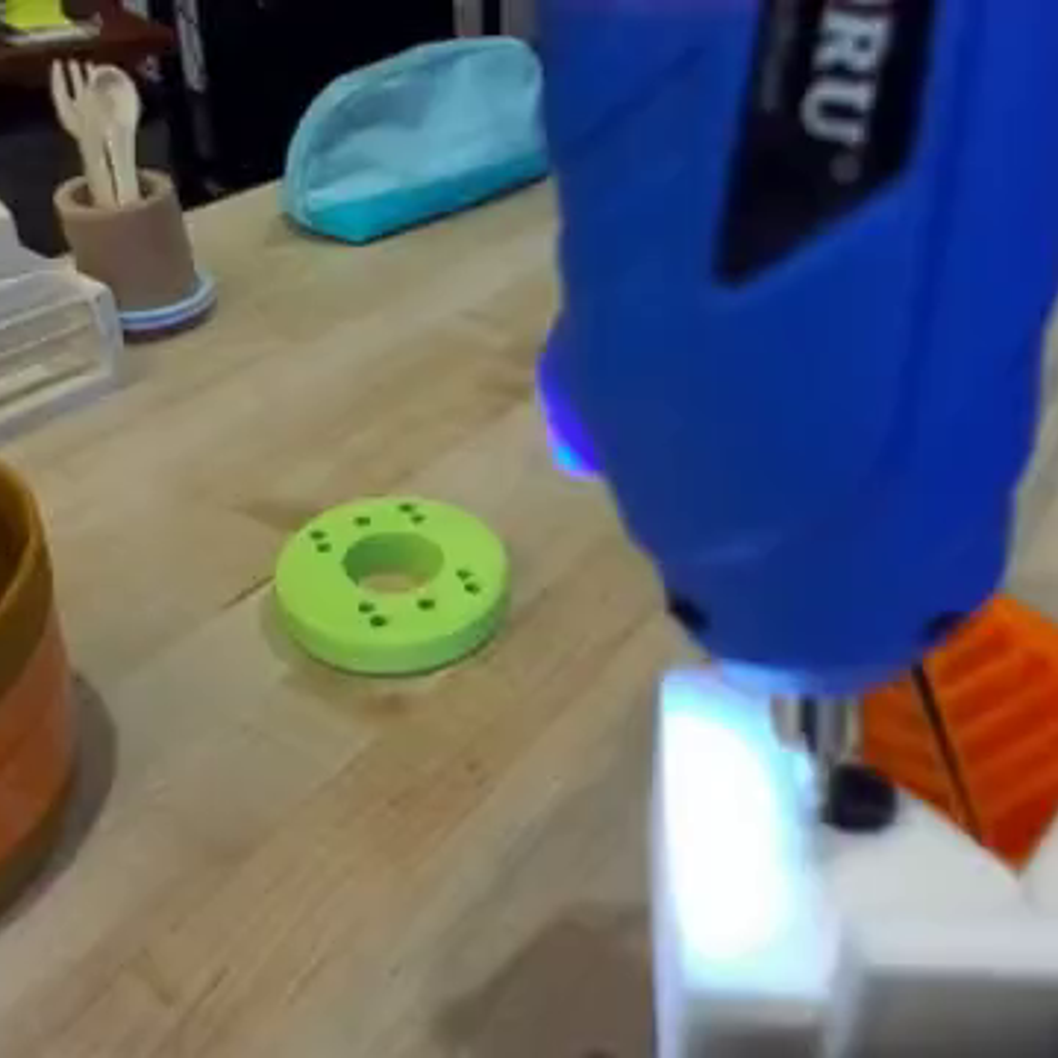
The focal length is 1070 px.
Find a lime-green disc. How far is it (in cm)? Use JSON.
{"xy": [392, 562], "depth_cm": 42.9}
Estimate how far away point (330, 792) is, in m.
0.348
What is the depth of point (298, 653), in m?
0.396
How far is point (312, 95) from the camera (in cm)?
254.3
